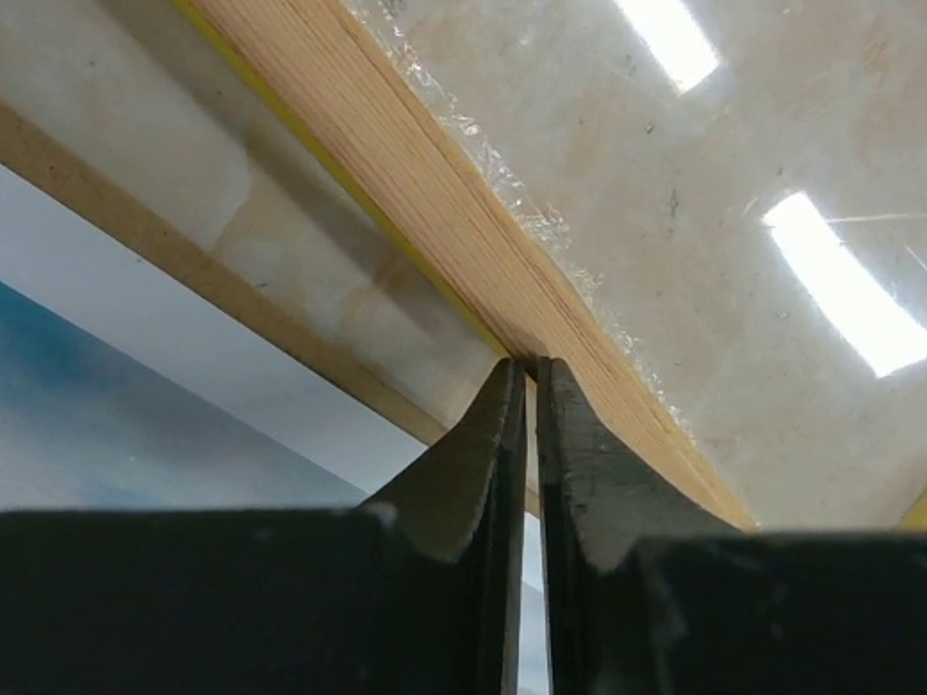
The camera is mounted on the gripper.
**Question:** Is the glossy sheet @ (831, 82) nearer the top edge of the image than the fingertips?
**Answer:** yes

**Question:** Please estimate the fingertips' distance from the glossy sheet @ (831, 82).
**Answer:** approximately 111 millimetres

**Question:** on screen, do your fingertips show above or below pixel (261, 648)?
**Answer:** above

